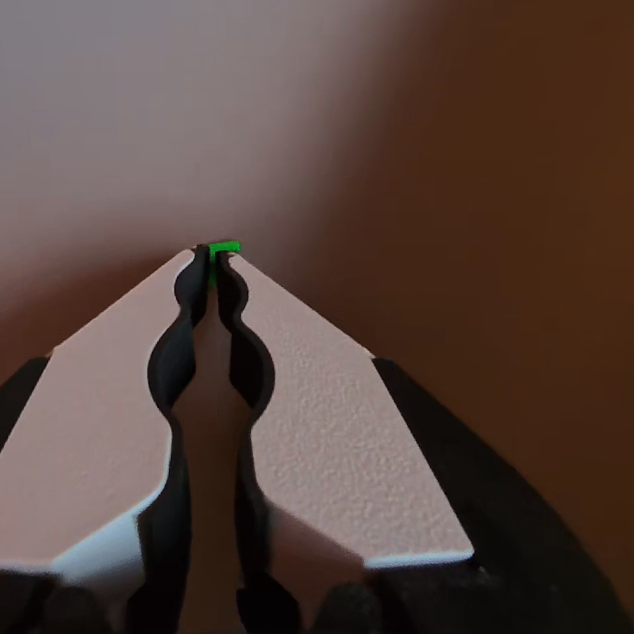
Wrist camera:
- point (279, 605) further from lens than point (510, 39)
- No.
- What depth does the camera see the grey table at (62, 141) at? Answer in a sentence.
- The distance between the lens and the grey table at (62, 141) is 16.4 cm.
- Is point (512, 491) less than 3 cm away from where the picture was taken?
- No.
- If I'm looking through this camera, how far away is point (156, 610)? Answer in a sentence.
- The estimated depth of point (156, 610) from the camera is 14.2 cm.
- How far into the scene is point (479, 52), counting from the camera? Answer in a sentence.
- Along the camera's viewing axis, point (479, 52) is 17.2 cm out.
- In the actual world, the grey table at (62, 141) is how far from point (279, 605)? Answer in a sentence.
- The actual distance between the grey table at (62, 141) and point (279, 605) is close to 15.1 cm.
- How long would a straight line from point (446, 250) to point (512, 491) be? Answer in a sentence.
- The distance from point (446, 250) to point (512, 491) is 9.3 cm.
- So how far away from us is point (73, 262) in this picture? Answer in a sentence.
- Relative to the camera, point (73, 262) sits at a depth of 15.8 cm.
